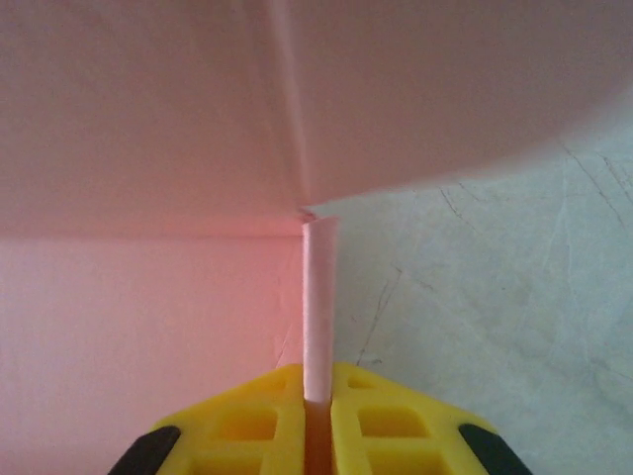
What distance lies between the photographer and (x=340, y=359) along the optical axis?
114mm

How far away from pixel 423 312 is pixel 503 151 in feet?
0.174

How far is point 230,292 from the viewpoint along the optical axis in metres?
0.115

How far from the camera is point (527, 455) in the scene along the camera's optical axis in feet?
0.364

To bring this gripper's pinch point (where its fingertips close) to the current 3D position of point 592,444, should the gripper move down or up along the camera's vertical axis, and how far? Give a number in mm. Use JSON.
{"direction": "down", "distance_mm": 24}

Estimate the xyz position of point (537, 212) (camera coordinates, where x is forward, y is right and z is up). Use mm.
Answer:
(112, 66, 8)

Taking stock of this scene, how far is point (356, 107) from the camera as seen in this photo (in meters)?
0.110

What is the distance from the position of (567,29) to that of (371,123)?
0.196 ft

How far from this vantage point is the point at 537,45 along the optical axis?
10.8 centimetres

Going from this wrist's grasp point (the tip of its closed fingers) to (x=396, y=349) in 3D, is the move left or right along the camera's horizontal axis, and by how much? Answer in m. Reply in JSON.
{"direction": "right", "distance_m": 0.023}

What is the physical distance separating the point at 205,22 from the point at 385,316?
99mm

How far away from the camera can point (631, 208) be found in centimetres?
11.1

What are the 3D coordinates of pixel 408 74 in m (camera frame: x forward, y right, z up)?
(0.108, 0.027, 0.046)

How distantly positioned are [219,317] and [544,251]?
0.097 m

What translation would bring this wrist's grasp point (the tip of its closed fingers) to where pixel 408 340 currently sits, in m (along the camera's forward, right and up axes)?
(0.020, 0.027, 0.005)

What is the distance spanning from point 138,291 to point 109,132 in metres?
0.048

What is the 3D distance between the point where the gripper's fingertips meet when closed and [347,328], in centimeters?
2.5

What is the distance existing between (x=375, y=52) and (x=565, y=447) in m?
0.125

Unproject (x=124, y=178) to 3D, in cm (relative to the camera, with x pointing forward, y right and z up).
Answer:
(11.4, -5.5, 1.8)

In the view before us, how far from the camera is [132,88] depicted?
11.2 cm

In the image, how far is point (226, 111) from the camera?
111mm

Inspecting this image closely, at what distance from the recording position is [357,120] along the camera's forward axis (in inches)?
4.34
